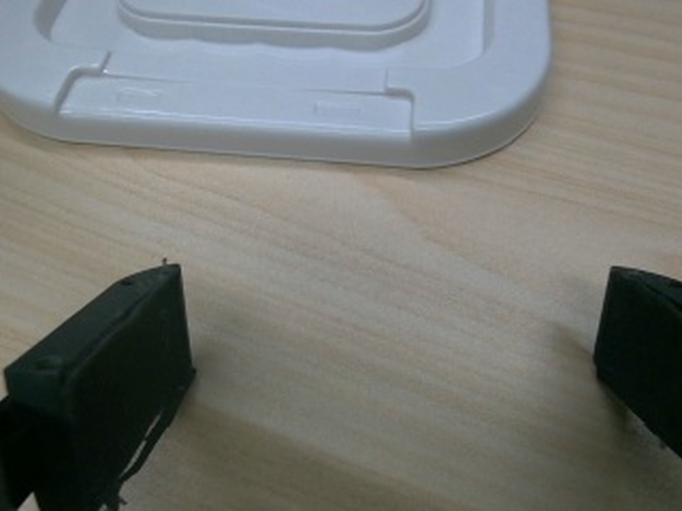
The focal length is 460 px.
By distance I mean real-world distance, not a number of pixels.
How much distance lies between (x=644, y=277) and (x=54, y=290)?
0.404ft

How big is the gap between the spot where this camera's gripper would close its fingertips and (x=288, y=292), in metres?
0.023

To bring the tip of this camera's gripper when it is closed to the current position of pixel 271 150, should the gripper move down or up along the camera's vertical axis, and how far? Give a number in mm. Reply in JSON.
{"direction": "up", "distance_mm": 34}

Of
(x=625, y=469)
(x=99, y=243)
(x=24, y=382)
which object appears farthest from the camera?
(x=99, y=243)

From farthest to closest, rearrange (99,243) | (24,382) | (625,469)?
(99,243), (625,469), (24,382)

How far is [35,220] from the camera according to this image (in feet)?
0.390

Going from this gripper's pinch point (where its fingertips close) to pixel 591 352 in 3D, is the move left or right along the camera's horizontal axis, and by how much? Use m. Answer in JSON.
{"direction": "right", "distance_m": 0.044}

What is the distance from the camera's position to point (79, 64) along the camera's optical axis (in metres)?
0.127

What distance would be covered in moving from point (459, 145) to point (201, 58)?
7.9cm

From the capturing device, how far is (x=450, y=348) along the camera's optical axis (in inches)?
3.97

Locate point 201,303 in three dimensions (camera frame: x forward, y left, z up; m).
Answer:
(0.107, 0.032, -0.011)

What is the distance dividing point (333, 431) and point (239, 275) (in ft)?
0.137

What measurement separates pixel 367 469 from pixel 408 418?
1.3 centimetres

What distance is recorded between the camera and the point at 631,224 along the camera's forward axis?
4.50 inches

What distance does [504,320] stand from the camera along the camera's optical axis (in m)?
0.104

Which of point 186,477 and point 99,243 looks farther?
point 99,243

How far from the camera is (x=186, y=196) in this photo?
0.121m

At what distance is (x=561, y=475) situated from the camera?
89 millimetres

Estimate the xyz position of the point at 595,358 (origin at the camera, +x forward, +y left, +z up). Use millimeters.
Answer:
(96, -54, -22)

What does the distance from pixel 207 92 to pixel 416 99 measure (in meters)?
0.055

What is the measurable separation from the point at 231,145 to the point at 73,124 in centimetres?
4.2

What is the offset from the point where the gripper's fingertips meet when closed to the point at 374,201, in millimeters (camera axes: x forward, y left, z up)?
(7, 2, 20)

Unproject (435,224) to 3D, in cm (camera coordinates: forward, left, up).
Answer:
(11.6, -2.4, 0.8)

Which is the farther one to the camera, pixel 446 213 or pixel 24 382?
pixel 446 213

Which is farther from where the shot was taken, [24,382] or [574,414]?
[574,414]

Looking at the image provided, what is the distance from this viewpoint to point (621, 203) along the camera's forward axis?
4.63 inches

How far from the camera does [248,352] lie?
0.101m
